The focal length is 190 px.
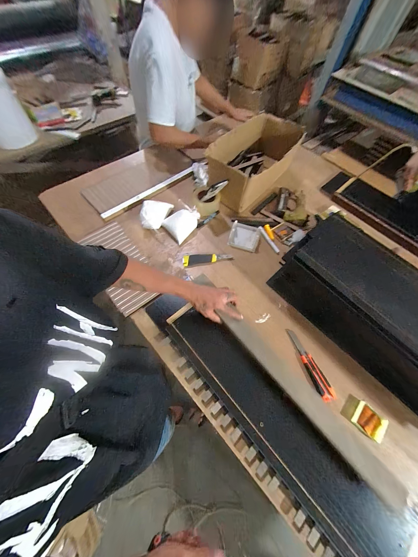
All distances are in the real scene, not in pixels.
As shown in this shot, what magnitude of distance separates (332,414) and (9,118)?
1908 mm

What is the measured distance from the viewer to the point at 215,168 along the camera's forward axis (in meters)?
0.770

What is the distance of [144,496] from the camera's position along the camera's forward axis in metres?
1.086

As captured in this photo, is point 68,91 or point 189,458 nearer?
point 189,458

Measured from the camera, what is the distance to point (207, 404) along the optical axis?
20.33 inches

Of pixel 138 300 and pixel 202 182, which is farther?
pixel 202 182

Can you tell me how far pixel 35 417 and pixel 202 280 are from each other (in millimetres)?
449

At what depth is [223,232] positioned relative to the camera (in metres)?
0.790

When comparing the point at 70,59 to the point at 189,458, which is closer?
the point at 189,458

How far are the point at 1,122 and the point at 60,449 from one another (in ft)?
5.405

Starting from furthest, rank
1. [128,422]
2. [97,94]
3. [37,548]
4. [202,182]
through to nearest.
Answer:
1. [97,94]
2. [202,182]
3. [128,422]
4. [37,548]

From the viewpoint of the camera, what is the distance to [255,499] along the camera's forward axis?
105.6 centimetres

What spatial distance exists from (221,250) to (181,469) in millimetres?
1342

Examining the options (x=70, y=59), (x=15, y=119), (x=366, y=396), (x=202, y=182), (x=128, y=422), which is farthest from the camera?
(x=70, y=59)

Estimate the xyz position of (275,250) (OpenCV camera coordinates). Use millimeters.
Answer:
(260, -108, 757)

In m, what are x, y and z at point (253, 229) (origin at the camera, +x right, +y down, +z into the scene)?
(0.180, -0.199, 0.785)

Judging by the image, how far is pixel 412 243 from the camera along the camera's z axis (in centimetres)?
79.7

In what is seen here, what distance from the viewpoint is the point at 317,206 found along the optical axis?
0.885 meters

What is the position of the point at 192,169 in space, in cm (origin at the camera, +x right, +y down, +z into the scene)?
(-7.2, -49.3, 86.9)

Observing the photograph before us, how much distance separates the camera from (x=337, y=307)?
0.581m

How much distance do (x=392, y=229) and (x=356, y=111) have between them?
2.014 m

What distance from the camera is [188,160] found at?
3.281 ft

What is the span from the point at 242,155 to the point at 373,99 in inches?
77.74
